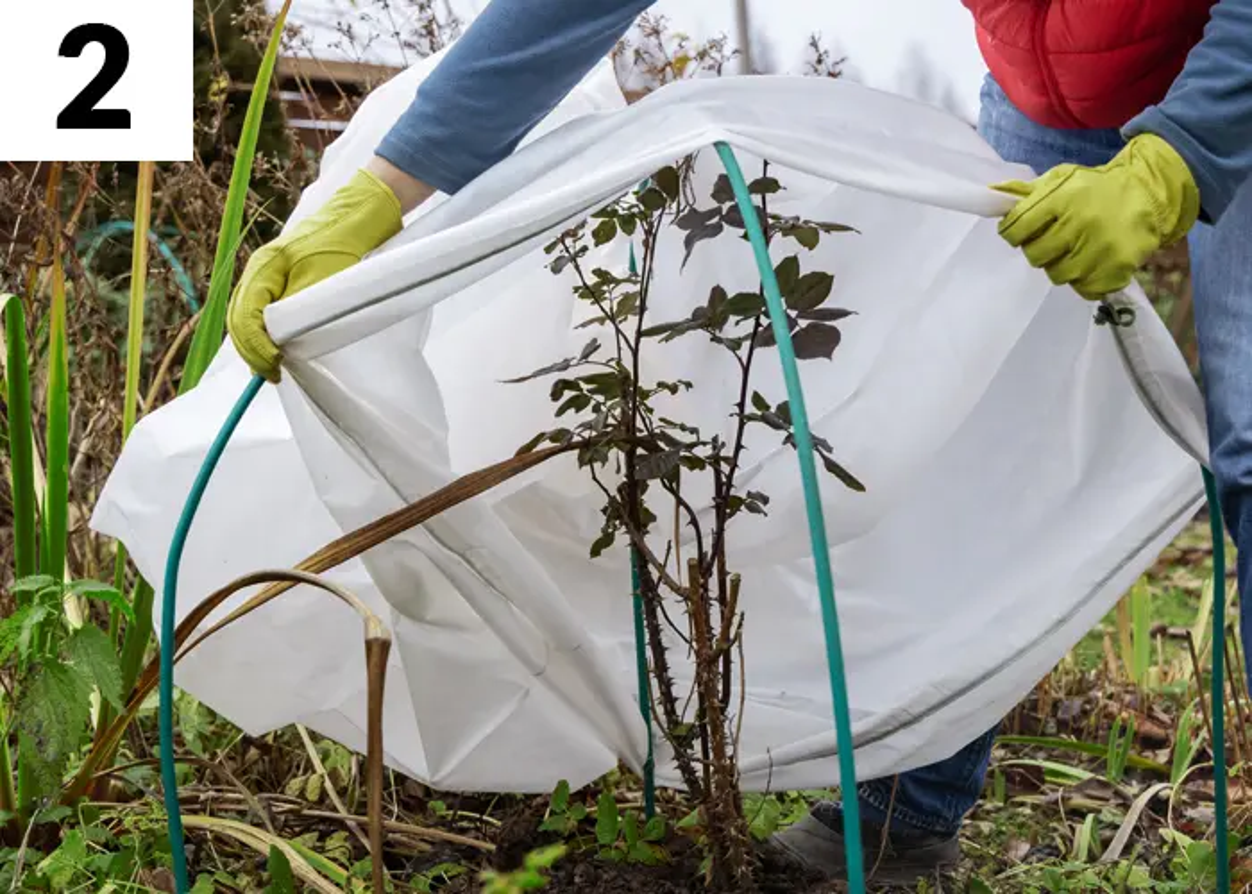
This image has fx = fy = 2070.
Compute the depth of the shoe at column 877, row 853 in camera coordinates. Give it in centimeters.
Approx. 211 centimeters
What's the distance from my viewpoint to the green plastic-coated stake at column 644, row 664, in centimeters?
Approx. 201 centimeters
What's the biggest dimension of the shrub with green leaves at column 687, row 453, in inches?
Approx. 25 inches
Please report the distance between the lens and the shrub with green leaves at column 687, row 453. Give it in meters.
Approx. 1.79 meters
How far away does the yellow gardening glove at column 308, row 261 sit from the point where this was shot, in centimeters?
Approx. 178 centimeters
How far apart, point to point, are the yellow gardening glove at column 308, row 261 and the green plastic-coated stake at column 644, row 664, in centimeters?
Approx. 52 centimeters
